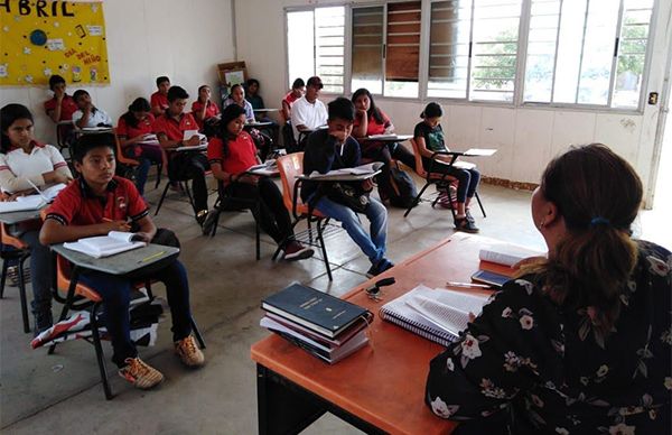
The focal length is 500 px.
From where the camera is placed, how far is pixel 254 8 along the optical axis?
28.0 ft

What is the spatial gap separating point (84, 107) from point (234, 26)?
339 centimetres

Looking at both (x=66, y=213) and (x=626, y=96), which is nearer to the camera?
(x=66, y=213)

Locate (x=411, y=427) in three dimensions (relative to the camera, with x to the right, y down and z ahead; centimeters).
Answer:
(15, 42, 101)

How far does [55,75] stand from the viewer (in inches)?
254

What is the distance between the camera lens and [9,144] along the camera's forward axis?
3062 mm

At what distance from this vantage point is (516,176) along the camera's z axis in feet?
20.4

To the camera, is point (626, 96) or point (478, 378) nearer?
point (478, 378)

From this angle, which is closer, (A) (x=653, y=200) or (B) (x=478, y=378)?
(B) (x=478, y=378)

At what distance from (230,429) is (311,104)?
17.0 ft

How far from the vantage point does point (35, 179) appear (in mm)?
3084

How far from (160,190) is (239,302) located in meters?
3.46

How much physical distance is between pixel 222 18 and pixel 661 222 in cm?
718

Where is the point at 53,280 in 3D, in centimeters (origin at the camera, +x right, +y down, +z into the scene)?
(-138, 31, 243)

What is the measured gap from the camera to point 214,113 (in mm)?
7070

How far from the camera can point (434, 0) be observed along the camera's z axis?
21.2 ft

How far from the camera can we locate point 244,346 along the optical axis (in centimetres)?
264

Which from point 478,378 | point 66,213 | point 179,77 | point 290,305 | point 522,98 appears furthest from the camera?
point 179,77

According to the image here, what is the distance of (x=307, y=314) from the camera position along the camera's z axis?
127 cm

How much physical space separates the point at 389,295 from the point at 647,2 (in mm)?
5104

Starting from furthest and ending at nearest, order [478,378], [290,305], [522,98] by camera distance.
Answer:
[522,98] > [290,305] > [478,378]

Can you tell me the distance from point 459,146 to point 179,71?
454 cm

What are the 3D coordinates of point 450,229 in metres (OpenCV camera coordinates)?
(1.06, 0.11, 4.62)
